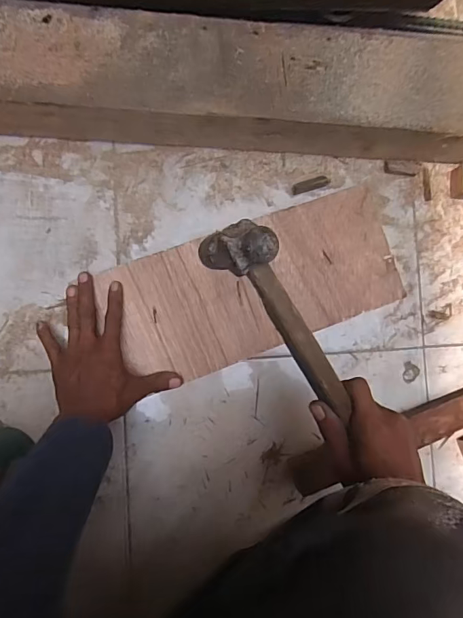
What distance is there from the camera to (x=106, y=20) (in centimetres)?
49.0

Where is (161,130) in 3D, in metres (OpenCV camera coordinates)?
(-0.080, -0.205, 0.509)

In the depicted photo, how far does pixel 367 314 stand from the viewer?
1.910 ft

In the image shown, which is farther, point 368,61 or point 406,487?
point 368,61

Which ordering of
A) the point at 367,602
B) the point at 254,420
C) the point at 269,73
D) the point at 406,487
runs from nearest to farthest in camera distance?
the point at 367,602 < the point at 406,487 < the point at 269,73 < the point at 254,420

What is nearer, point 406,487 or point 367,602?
point 367,602

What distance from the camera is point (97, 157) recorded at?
22.17 inches

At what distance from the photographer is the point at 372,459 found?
1.210ft

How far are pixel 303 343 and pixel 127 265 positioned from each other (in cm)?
27.2

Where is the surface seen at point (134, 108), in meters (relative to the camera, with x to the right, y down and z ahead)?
(-0.107, -0.219, 0.485)

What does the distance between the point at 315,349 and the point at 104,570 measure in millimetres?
396

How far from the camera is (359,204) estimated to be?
1.909ft

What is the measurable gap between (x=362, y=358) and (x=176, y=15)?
1.544 ft

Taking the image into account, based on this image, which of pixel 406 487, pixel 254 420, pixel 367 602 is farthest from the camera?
pixel 254 420

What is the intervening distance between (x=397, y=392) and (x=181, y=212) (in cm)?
37.0

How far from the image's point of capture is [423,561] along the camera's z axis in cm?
23.5

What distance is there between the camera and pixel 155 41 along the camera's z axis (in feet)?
1.62

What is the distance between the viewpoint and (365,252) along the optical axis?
58.0 centimetres

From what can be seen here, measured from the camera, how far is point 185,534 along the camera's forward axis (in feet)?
1.80

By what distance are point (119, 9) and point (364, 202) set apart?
368 mm

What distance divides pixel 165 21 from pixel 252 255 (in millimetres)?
354

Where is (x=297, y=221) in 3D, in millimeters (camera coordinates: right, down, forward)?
(84, -113, 569)

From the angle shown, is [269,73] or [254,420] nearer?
[269,73]
